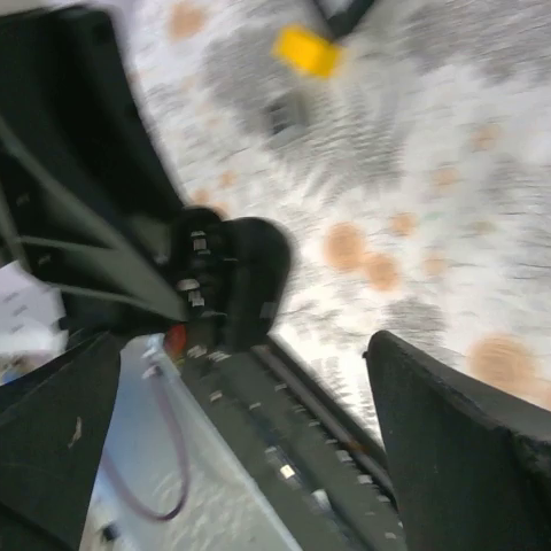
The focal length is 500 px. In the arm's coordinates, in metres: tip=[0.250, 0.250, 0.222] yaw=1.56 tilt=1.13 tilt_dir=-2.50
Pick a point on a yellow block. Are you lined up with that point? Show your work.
Yellow block: pixel (303, 48)
Where the gripper would land if it went straight down: (546, 295)
Gap right in the image ≈ -0.169 m
Gap up in the image ≈ 0.182 m
Image right, in the arm's axes = (cos(yaw), sin(yaw)) = (cos(1.56), sin(1.56)) = (0.011, 1.000)
Image up, in the arm's axes = (-sin(yaw), cos(yaw)) = (-1.000, 0.011)
Move = gap right · image right + gap up · image up = -0.169 · (0.011, 1.000) + 0.182 · (-1.000, 0.011) = (-0.184, -0.167) m
New position = tip + move = (0.250, 0.250) + (-0.184, -0.167) = (0.066, 0.083) m
Length of the move = √((-0.184)² + (-0.167)²) = 0.248 m
Lined up (within 0.02 m)? 0.248 ≥ 0.02, so no
